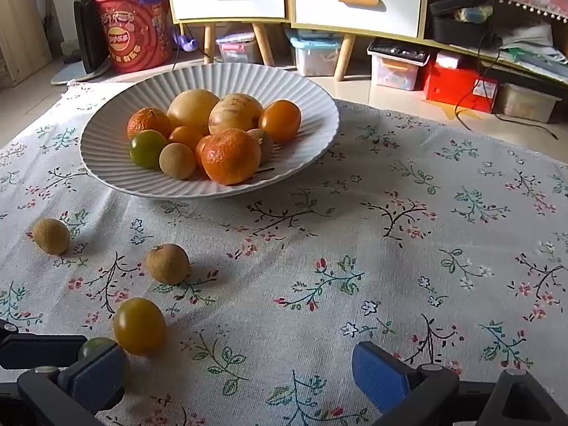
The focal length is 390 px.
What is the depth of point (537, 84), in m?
0.813
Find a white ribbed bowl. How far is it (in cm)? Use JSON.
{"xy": [309, 153], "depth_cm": 25.2}
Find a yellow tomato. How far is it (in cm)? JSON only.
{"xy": [138, 324], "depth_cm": 19.1}
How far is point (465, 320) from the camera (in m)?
0.193
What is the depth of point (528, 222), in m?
0.242
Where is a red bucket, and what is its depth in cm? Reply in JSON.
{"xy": [133, 33], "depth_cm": 117.6}
